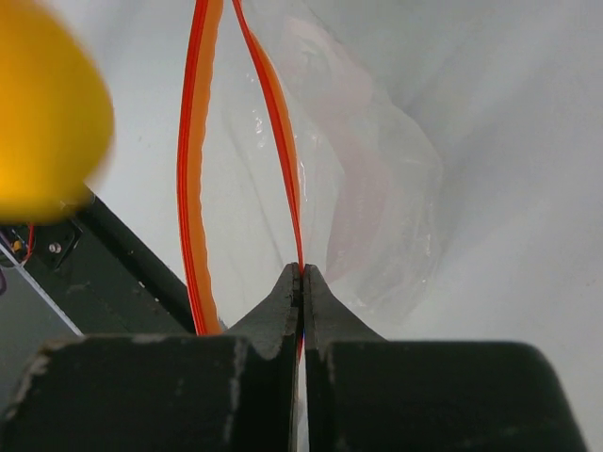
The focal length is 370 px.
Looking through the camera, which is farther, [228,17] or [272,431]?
[228,17]

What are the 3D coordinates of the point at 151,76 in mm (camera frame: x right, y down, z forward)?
(-175, -167, 423)

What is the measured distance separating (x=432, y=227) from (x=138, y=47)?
1.238 feet

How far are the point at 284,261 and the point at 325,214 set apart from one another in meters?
0.067

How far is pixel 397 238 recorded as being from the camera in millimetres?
362

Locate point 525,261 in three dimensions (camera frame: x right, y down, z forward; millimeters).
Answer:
(201, 34, 338)

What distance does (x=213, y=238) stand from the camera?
41.4 centimetres

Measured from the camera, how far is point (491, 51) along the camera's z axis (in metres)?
0.331

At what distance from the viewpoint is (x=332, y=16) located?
0.364 metres

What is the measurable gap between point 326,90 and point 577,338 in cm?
32.5

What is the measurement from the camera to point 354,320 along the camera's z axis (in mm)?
92

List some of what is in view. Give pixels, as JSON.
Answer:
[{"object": "red-orange zipper", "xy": [193, 141]}]

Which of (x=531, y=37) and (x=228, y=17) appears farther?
(x=228, y=17)

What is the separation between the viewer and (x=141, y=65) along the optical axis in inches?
16.73

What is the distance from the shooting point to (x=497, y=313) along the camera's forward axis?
34.9 centimetres

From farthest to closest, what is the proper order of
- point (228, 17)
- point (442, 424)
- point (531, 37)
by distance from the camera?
point (228, 17)
point (531, 37)
point (442, 424)

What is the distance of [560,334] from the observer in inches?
13.22

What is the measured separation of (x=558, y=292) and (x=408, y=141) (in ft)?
0.632
